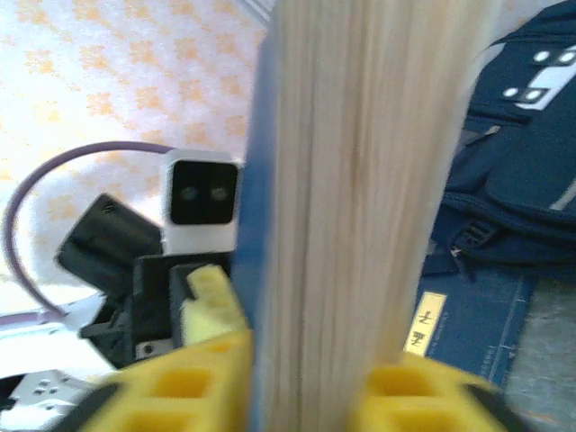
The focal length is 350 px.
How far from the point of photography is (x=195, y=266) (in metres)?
0.191

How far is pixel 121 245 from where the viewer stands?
10.28 inches

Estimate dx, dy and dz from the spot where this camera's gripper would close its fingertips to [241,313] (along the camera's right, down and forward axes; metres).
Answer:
(-0.023, 0.010, 0.063)

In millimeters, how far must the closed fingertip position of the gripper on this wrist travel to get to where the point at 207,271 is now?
105

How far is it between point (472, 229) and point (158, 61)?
0.697m

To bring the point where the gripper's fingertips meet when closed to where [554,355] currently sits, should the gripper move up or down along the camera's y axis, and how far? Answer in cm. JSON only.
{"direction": "down", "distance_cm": 8.9}

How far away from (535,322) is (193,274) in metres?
0.329

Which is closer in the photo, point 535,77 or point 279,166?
point 279,166

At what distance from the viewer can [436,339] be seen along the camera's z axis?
1.314 feet

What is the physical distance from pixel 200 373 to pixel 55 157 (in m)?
0.760

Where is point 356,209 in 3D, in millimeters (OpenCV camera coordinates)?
(11, -1, 61)

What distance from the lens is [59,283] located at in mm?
688

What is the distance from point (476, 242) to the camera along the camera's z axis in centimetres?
38.9

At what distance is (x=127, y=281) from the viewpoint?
0.893 ft

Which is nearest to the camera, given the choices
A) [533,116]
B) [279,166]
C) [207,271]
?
[279,166]

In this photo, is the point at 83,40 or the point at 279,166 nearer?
the point at 279,166

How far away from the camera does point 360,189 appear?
0.199 ft

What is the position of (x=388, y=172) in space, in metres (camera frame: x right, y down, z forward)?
(0.017, -0.007, 0.061)

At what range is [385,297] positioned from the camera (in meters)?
0.067

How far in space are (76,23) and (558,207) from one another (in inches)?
33.24

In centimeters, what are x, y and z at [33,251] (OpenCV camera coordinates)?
(-49.5, 7.4, 66.8)

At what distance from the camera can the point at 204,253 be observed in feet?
0.699

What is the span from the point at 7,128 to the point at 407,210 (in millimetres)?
815

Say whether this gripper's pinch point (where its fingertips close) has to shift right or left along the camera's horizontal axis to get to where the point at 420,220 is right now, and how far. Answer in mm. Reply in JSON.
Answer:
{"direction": "right", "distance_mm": 24}

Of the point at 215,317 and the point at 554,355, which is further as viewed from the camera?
the point at 554,355

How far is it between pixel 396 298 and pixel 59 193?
774 millimetres

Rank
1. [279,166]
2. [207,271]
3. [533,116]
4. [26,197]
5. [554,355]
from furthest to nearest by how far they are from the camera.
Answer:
[26,197], [533,116], [554,355], [207,271], [279,166]
